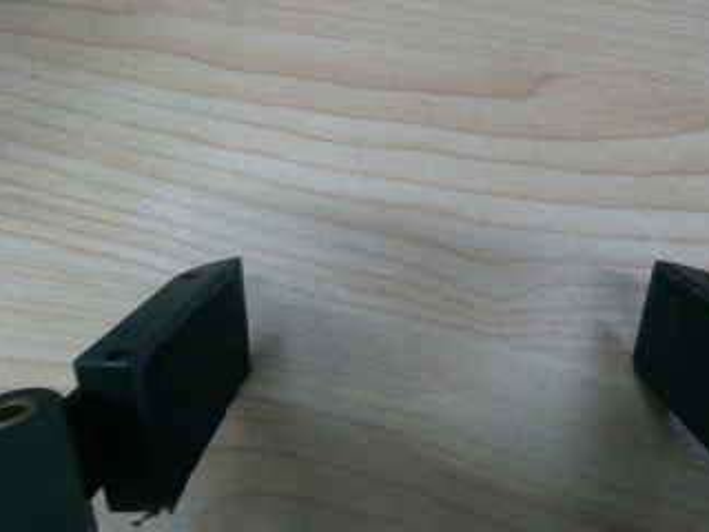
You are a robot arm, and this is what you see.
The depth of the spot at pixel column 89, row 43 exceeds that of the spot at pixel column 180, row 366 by 3 in.
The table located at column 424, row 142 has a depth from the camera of 5 in.
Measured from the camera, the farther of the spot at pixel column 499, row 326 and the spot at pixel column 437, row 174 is the spot at pixel column 437, row 174.
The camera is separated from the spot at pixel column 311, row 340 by 4 in.
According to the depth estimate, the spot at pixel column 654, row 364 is 3 in from the camera.
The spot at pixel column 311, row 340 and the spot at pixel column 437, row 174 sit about 2 in from each other.
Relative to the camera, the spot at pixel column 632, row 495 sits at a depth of 3 in.
